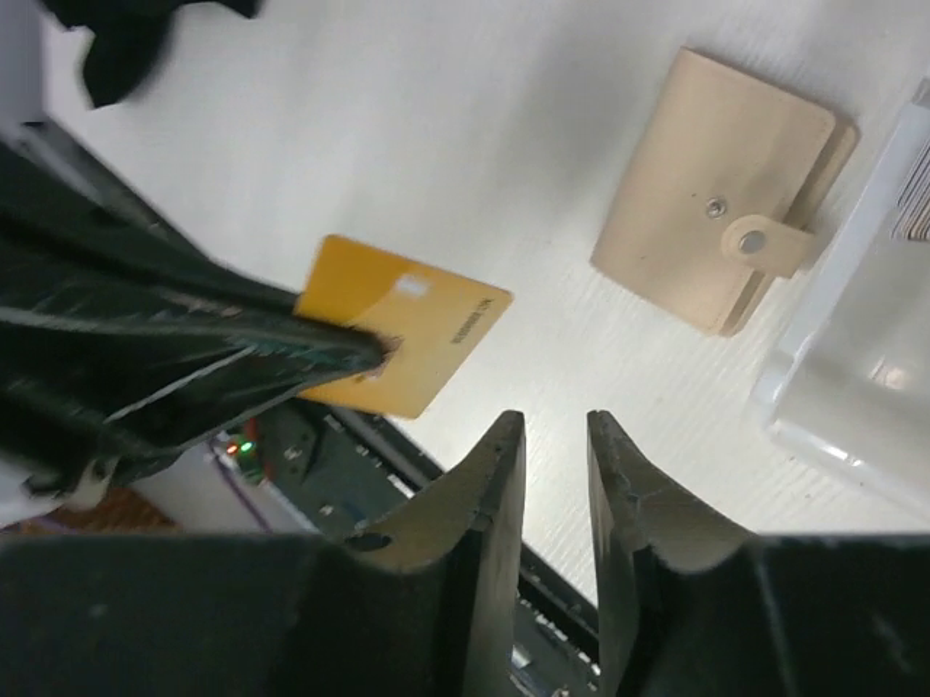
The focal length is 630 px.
<question>will need to grip the tan card holder near <741, 156>, how wide is it
I need it in cm.</question>
<answer>~8.5 cm</answer>
<question>Taking depth into account, what's the distance between the tan card holder near <741, 156> and the yellowish card near <381, 294>, in cm?</question>
<answer>~15.8 cm</answer>
<question>Please compare the tan card holder near <741, 156> and the yellowish card near <381, 294> and say which is nearer to the camera.</question>
<answer>the yellowish card</answer>
